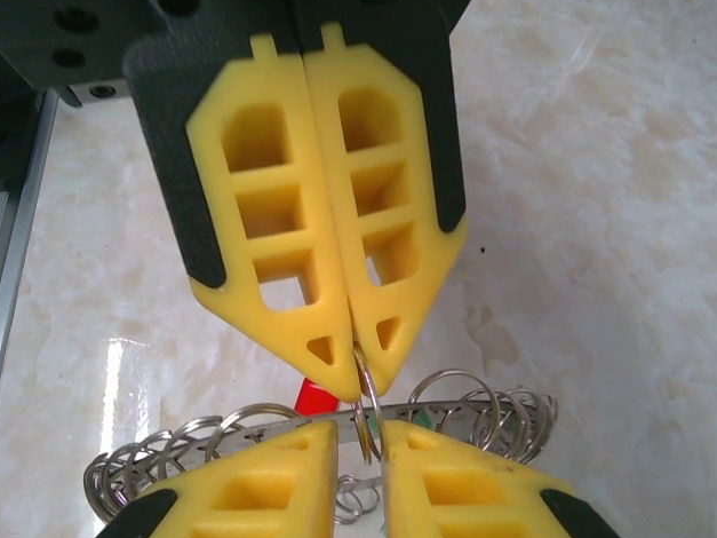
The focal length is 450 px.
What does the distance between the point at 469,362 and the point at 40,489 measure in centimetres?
23.1

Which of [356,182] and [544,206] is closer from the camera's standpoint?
[356,182]

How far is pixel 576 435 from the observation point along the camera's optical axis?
0.247 metres

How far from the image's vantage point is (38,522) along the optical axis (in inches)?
8.14

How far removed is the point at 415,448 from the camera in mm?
78

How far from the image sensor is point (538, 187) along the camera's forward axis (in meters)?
0.344

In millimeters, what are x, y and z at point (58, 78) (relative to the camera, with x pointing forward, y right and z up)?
(91, -61, 39)

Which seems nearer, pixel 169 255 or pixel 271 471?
pixel 271 471

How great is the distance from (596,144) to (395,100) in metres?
0.362

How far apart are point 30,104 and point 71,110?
0.086ft

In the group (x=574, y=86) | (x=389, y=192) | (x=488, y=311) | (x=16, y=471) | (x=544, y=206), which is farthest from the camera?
(x=574, y=86)

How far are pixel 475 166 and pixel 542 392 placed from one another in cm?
17.7

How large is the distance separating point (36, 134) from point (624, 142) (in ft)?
1.541

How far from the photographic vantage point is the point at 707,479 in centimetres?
24.0

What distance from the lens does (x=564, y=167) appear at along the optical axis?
1.172 ft

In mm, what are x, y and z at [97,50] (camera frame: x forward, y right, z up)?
(85, -50, 42)

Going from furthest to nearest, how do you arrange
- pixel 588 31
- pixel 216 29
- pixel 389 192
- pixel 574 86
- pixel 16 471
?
pixel 588 31, pixel 574 86, pixel 16 471, pixel 389 192, pixel 216 29

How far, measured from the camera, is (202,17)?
6.9cm

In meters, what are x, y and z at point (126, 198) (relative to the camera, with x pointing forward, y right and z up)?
(0.309, -0.160, 0.049)

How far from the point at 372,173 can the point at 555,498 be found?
0.058m

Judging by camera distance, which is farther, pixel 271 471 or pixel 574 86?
pixel 574 86

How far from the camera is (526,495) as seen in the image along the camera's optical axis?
62mm

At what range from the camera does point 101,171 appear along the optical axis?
12.59 inches
